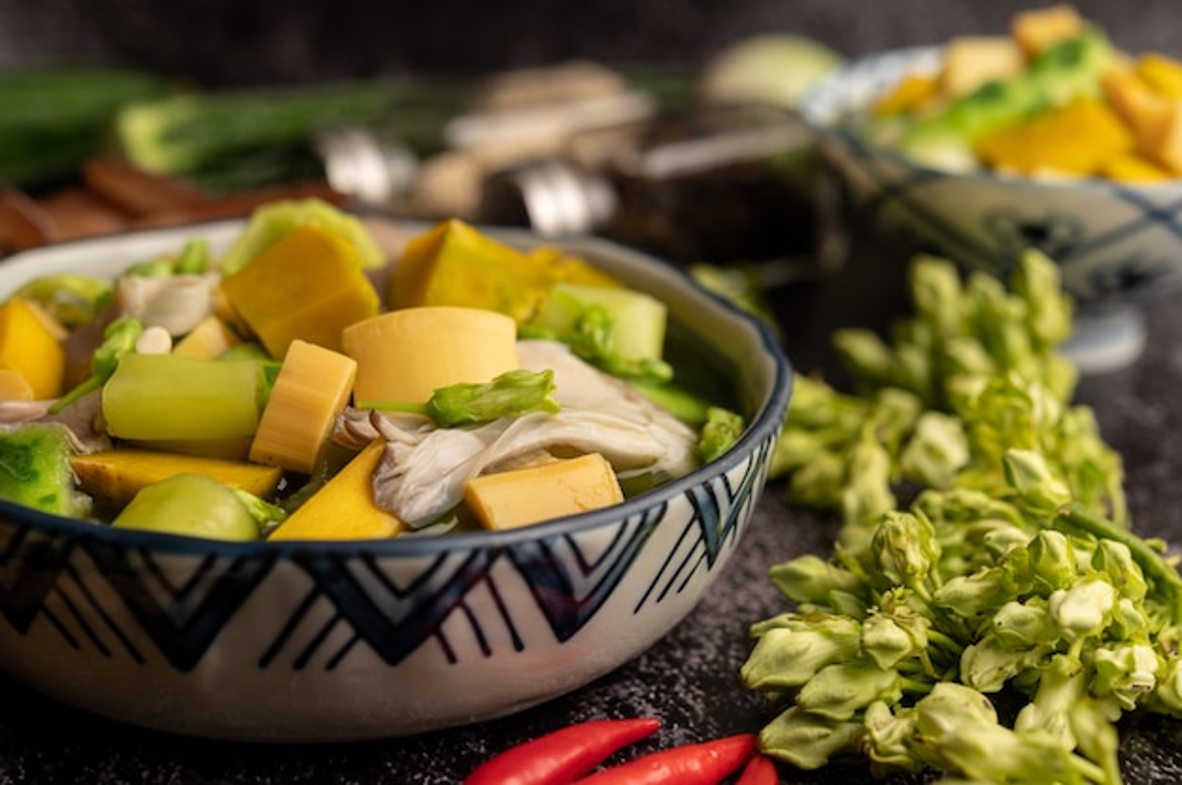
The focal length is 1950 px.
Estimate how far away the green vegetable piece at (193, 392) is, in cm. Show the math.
Endpoints: (101, 396), (261, 400)
Physical span ≈ 3.3 cm
Apparent span = sqrt((261 - 101)^2 + (400 - 396)^2) = 160 px
Distance = focal length * physical span / apparent span = 1950 * 3.3 / 160 = 40.2 cm
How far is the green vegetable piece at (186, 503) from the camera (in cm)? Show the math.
Endpoints: (116, 516), (259, 534)
Physical span ≈ 2.8 cm
Apparent span = sqrt((259 - 116)^2 + (534 - 516)^2) = 144 px
Distance = focal length * physical span / apparent span = 1950 * 2.8 / 144 = 37.9 cm
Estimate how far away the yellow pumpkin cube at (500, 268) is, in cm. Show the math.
Endpoints: (399, 258), (617, 286)
Physical span ≈ 5.0 cm
Apparent span = sqrt((617 - 399)^2 + (286 - 258)^2) = 220 px
Distance = focal length * physical span / apparent span = 1950 * 5.0 / 220 = 44.3 cm
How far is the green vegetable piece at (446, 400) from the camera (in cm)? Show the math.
Endpoints: (360, 409), (554, 380)
Physical span ≈ 4.1 cm
Apparent span = sqrt((554 - 360)^2 + (409 - 380)^2) = 196 px
Distance = focal length * physical span / apparent span = 1950 * 4.1 / 196 = 40.8 cm
